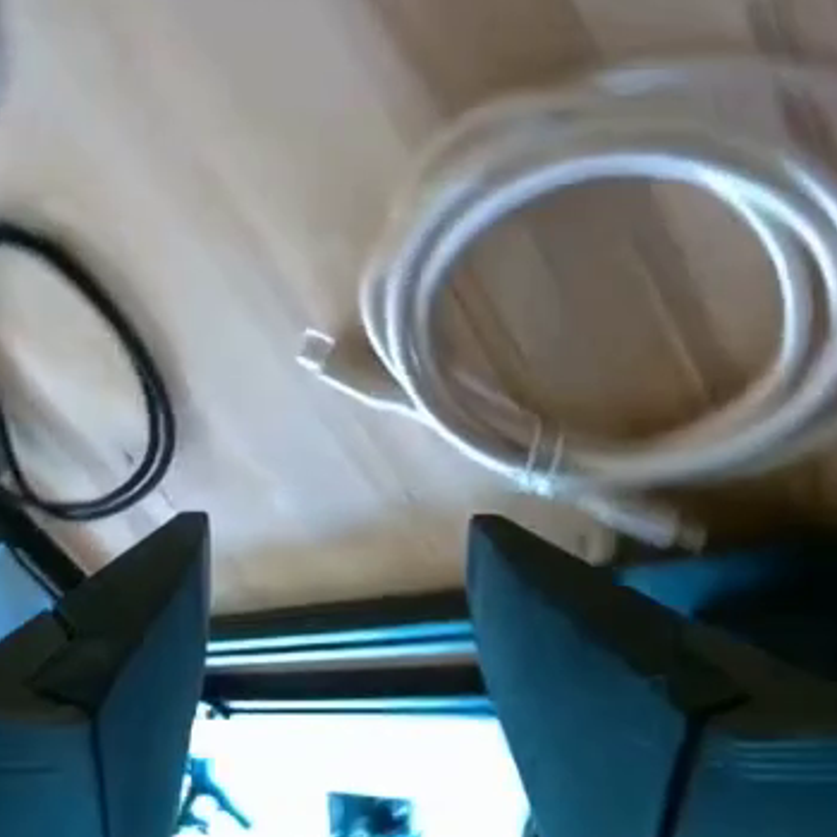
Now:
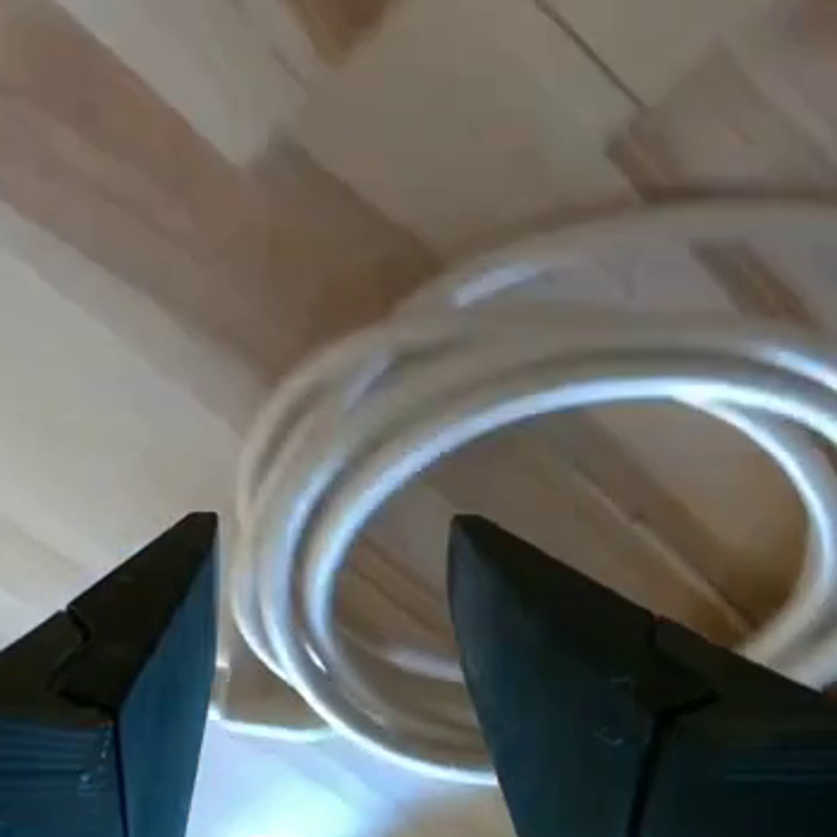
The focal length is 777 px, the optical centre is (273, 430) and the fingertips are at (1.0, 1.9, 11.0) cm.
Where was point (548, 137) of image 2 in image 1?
out of view
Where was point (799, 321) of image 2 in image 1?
[828, 161]
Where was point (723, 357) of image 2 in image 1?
[759, 162]
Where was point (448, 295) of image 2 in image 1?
[597, 80]
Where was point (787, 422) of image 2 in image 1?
[789, 230]
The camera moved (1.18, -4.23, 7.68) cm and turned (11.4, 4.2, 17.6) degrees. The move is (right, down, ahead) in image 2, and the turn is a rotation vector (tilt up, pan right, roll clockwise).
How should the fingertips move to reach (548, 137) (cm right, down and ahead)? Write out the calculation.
Same point in image 1: out of view, so can't triangulate
Estimated depth: about 12.4 cm
Right of the camera = (x - centre x) * depth / focal length = (548 - 273) * 12.4 / 777 = 4.4 cm
Down from the camera = (y - centre y) * depth / focal length = (137 - 430) * 12.4 / 777 = -4.7 cm
From the fingertips = (right, down, depth) - fingertips = (4.4, -4.7, 12.4) - (1.0, 1.9, 11.0) = (3.4, -6.6, 1.4) cm
Between the fingers? no
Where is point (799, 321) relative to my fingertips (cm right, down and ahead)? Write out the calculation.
Same point in image 1: (828, 161)
Lens distortion: small
Without the rotation = (828, 161) rotated by (-11.4, -4.2, -17.6) degrees = (644, 202)
Parallax in x = 644 - 799 = -155 px
Pixels from centre = 644 - 273 = 371 px
Depth = (focal length * move right - pixels from centre * move ahead) / parallax = (777 * 1.18 - 371 * 7.68) / (-155) = (916.86 - 2849.28) / (-155) = -1932.42 / (-155) = 12.5 cm
Right of the camera = (x - centre x) * depth / focal length = (799 - 273) * 12.5 / 777 = 8.5 cm
Down from the camera = (y - centre y) * depth / focal length = (321 - 430) * 12.5 / 777 = -1.8 cm
From the fingertips = (right, down, depth) - fingertips = (8.5, -1.8, 12.5) - (1.0, 1.9, 11.0) = (7.5, -3.7, 1.5) cm
Between the fingers? no
